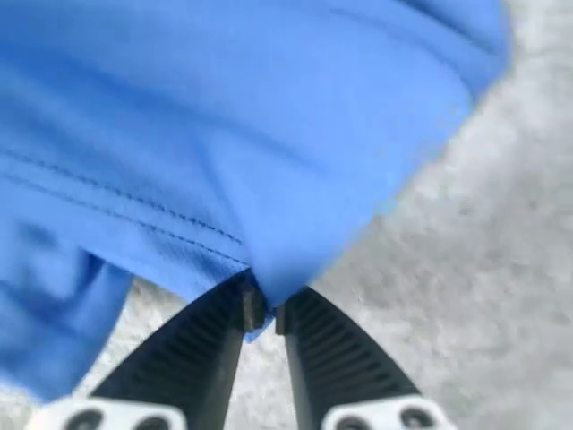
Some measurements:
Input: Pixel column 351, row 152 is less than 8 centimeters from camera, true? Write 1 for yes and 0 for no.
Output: 0
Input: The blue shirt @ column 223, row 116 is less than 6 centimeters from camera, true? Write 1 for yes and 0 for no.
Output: 0
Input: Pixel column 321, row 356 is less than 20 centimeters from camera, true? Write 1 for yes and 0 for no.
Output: 1
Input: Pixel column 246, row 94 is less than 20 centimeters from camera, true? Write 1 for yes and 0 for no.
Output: 1
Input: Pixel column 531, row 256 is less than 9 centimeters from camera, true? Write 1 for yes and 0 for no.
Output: 0
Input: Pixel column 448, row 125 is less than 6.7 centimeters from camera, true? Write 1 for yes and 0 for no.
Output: 0
